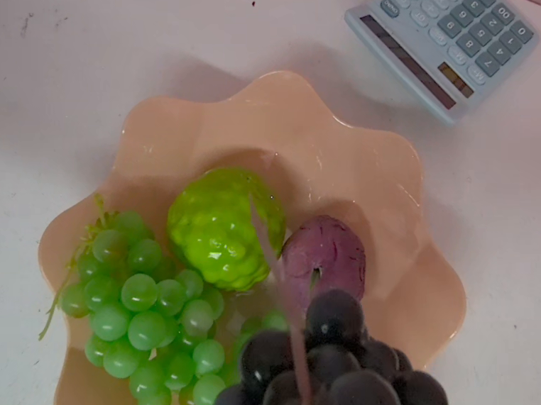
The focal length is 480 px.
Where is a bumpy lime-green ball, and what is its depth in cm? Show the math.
Pixel: (212, 235)
Edge pixels: (194, 267), (266, 186)
Span in the image = √((266 - 194)² + (267 - 186)²) = 108 px
Physical span ≈ 6.3 cm
Distance from the camera = focal length · physical span / span in the image = 480 · 6.3 / 108 = 28.0 cm
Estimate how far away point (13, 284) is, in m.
0.338
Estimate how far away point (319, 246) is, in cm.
29.8
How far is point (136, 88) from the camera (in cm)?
38.7
